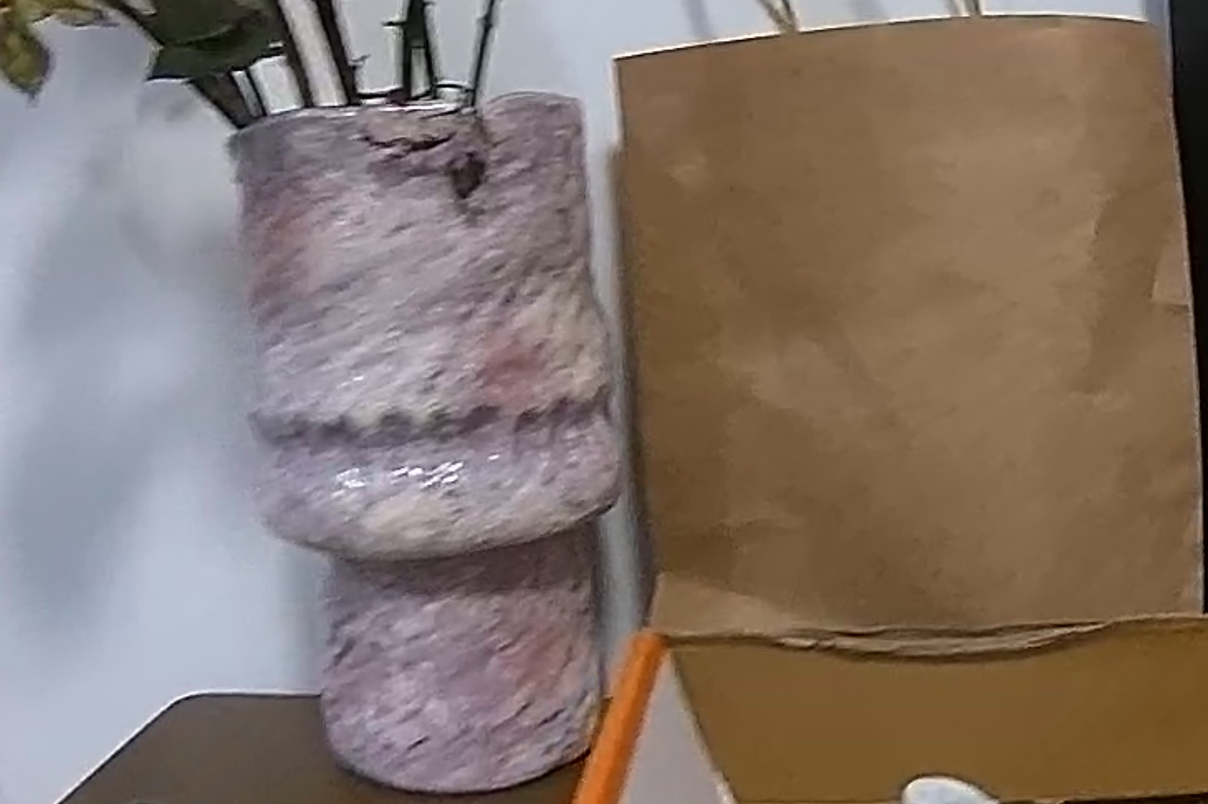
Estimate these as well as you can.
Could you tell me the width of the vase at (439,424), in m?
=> Roughly 0.127 metres.
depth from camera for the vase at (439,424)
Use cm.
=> Roughly 39.4 centimetres.
